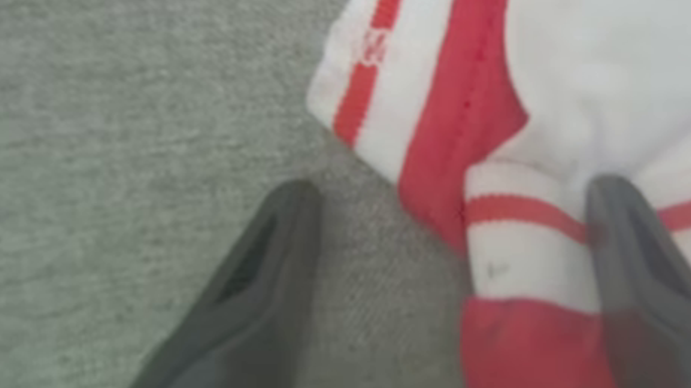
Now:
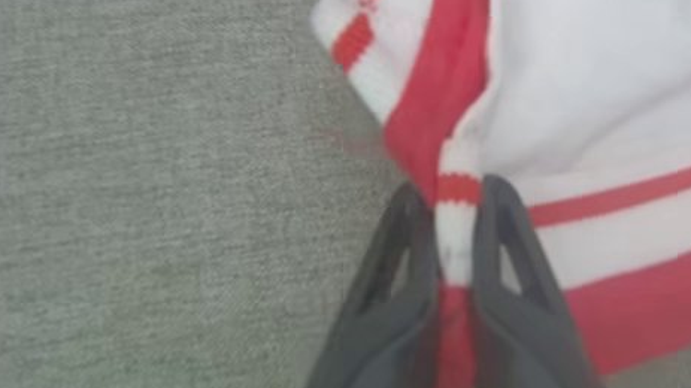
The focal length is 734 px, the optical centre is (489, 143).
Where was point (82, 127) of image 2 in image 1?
out of view
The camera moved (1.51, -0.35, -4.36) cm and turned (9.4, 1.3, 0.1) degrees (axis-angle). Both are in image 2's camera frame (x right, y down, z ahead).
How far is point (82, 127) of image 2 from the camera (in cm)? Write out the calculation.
Match in image 1: out of view, so can't triangulate
Estimated depth ≈ 14.3 cm
